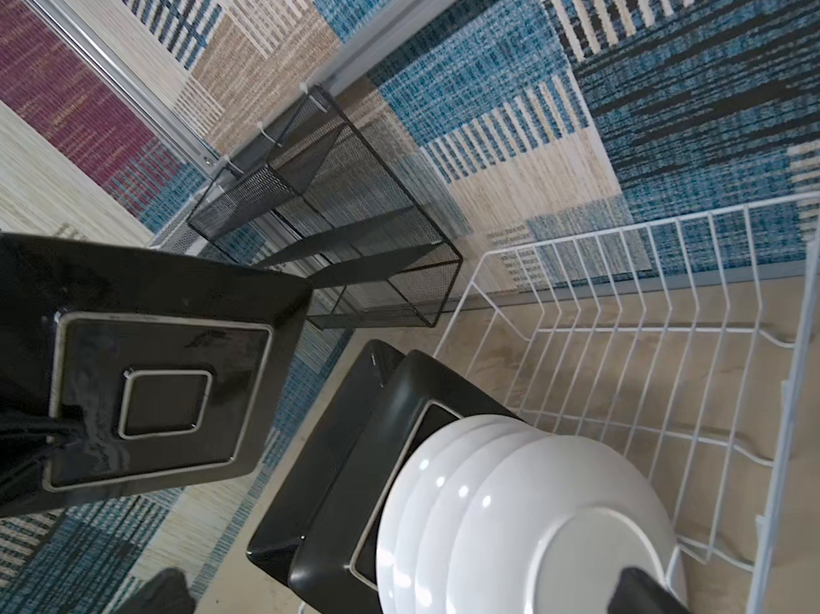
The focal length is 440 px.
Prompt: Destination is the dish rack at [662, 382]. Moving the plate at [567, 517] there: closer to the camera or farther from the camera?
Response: Farther

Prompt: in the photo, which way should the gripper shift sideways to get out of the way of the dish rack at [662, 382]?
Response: Left

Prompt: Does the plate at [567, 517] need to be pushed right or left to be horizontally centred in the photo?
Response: Left

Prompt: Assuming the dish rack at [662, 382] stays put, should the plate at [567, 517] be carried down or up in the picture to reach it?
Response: Up

